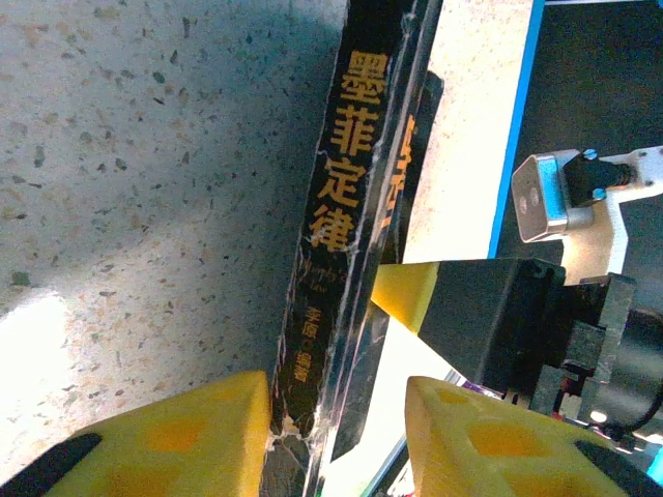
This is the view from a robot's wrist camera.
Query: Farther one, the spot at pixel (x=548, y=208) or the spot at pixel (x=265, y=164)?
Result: The spot at pixel (x=548, y=208), by depth.
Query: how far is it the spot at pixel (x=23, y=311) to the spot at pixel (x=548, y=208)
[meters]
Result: It's about 0.213 m.
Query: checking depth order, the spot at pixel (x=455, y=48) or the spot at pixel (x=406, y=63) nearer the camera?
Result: The spot at pixel (x=406, y=63).
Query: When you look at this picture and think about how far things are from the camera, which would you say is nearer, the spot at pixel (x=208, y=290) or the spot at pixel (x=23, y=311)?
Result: Looks like the spot at pixel (x=23, y=311).
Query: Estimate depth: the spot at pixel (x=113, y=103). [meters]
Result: Somewhere near 0.096 m.
